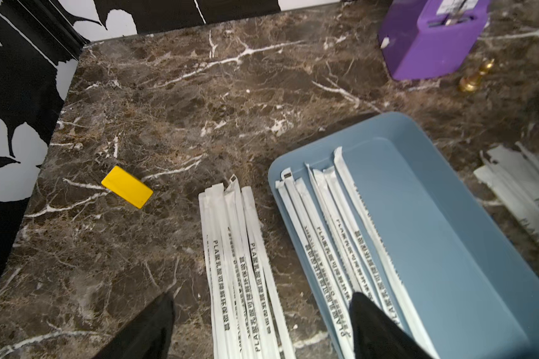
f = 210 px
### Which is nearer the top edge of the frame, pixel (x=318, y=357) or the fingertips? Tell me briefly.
The fingertips are closer to the top edge than pixel (x=318, y=357).

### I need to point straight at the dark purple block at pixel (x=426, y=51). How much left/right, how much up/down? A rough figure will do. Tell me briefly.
Just 228 millimeters right and 107 millimeters up.

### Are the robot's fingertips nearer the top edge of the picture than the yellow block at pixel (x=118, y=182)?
No.

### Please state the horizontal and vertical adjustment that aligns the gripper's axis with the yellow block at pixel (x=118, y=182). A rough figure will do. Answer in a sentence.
Move the gripper 186 millimeters left and 40 millimeters down.

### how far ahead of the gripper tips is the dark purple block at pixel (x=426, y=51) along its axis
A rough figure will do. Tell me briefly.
Something like 263 millimeters.

